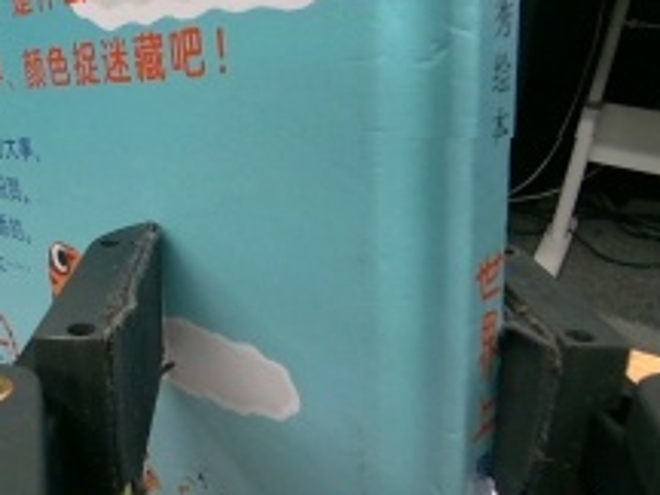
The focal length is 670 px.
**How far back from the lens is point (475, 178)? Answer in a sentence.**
Point (475, 178) sits about 70 mm away.

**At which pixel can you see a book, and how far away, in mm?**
(319, 169), 74 mm

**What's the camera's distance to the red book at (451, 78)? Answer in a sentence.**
I can't spot any red book.

